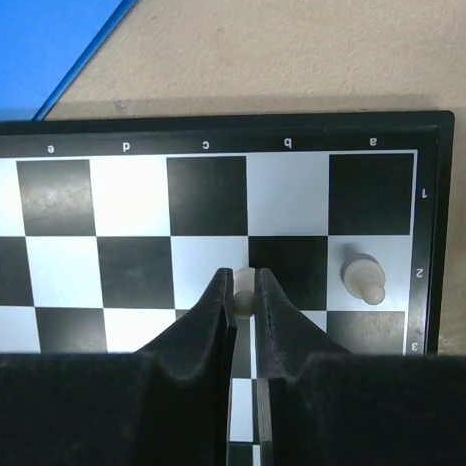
The cream-white pawn at pixel (x=363, y=273) has a width of 1.5cm.
The board at pixel (x=36, y=238) appears at a camera distance of 18.2cm.
As the crow flies, the cream-white pawn at pixel (x=363, y=273) to the board at pixel (x=36, y=238) is 13.5cm.
The cream-white pawn at pixel (x=363, y=273) sits 16.6cm from the camera.
